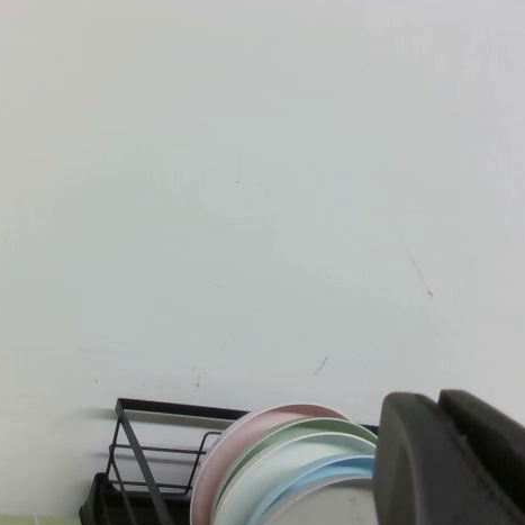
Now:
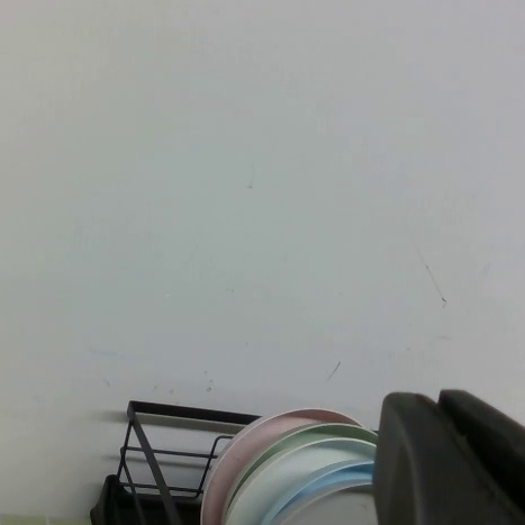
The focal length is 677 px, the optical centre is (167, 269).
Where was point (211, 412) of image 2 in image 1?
[200, 408]
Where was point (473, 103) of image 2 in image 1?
[458, 97]
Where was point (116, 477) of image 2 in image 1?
[105, 474]
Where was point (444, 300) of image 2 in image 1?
[431, 294]
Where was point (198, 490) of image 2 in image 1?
[187, 486]
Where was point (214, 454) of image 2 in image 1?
[202, 450]
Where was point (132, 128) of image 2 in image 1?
[116, 124]
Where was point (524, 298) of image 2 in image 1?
[510, 291]
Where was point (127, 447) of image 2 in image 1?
[116, 445]
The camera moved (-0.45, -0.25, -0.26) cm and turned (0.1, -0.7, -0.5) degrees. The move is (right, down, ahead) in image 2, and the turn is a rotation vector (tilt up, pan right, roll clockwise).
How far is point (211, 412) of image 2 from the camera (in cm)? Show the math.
Same point in image 1: (200, 408)
Lens distortion: small
With the camera's turn undone = (200, 408) rotated by (-0.1, 0.7, 0.5) degrees = (207, 410)
Parallax in x = 207 - 211 = -4 px, too small to triangulate
Estimated depth: about 73.9 cm
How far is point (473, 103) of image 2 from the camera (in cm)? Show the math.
Same point in image 1: (458, 97)
Lens distortion: small
With the camera's turn undone = (458, 97) rotated by (-0.1, 0.7, 0.5) degrees = (469, 100)
Parallax in x = 469 - 473 = -4 px, too small to triangulate
Estimated depth: about 69.1 cm
